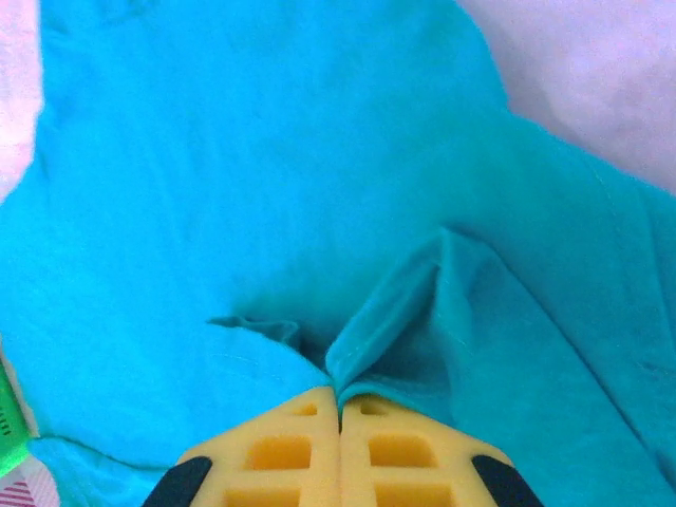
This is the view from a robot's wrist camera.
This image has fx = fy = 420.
1. Is pixel 279,392 farther from the camera than pixel 608,229? Answer yes or no.
Yes
2. Say how far pixel 608,229 is from pixel 115,175. Measure in centimetres.
21.2 centimeters
3. distance camera pixel 104,406
Measure in centimetres.
30.6 centimeters
